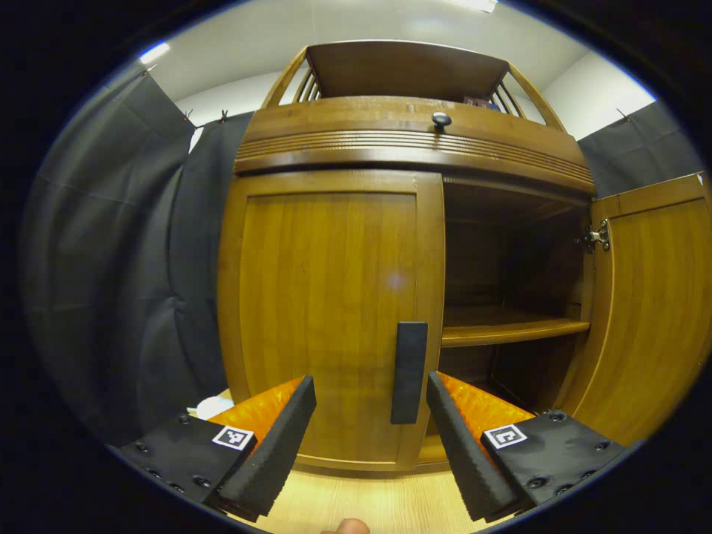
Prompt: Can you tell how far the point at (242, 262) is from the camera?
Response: Approx. 10.8 inches

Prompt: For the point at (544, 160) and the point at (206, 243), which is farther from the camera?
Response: The point at (206, 243)

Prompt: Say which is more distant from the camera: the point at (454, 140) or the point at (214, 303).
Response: The point at (214, 303)

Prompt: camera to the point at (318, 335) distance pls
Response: Approx. 10.4 inches

